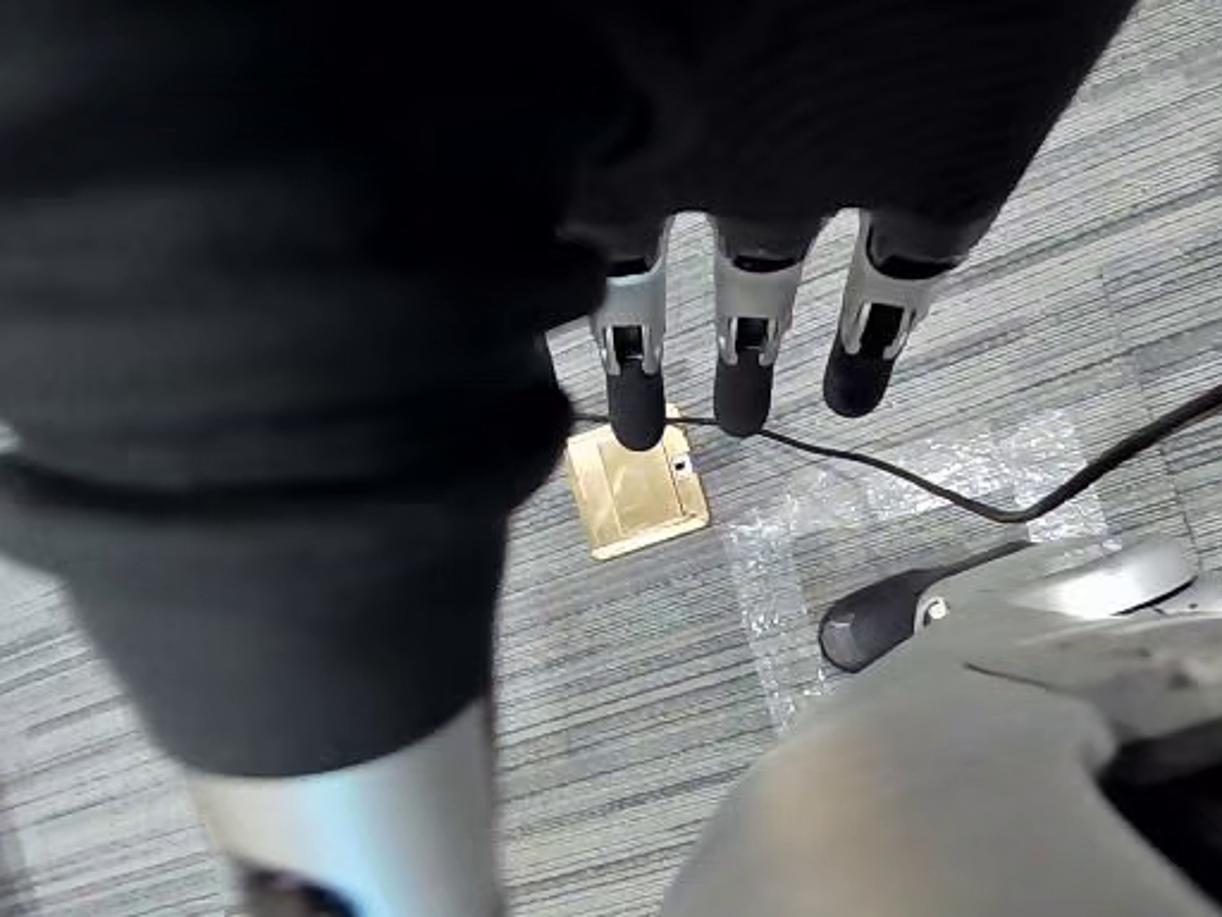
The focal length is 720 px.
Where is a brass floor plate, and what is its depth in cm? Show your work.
Pixel: (636, 500)
Endpoints: (576, 502), (694, 464)
Size in pixels = √((694 − 576)² + (502 − 464)²) = 124 px
Physical size ≈ 11.6 cm
Distance from the camera = focal length × physical size ÷ size in pixels = 720 × 11.6 ÷ 124 = 67.4 cm
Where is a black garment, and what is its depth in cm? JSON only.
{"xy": [292, 132], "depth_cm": 3.7}
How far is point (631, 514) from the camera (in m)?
0.66
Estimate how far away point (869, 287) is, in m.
0.14
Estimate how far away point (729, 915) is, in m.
0.09
